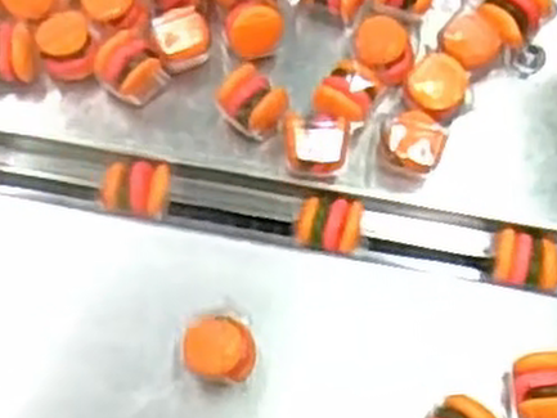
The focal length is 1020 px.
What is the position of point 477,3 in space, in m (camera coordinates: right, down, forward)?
(0.106, -0.109, 0.548)

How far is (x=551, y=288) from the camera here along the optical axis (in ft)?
1.675

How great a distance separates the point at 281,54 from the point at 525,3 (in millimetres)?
131

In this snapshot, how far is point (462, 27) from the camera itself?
534mm

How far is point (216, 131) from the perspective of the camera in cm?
53.1

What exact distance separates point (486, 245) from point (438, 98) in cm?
8.4

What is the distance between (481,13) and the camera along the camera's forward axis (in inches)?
21.30

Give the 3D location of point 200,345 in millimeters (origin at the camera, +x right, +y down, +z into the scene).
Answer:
(-36, 62, 465)

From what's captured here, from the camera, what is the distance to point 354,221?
1.702ft

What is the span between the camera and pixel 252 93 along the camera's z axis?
51.3 centimetres

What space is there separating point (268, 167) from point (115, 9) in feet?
0.377

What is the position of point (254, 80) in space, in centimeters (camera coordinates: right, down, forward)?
(-1.2, -6.5, 51.4)

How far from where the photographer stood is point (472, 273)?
0.544 metres

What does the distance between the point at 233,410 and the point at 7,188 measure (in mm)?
174

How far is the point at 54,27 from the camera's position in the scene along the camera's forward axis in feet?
1.686

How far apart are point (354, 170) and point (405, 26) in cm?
7.9

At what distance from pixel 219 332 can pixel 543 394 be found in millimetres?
151

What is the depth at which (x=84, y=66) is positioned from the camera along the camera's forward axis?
0.533m
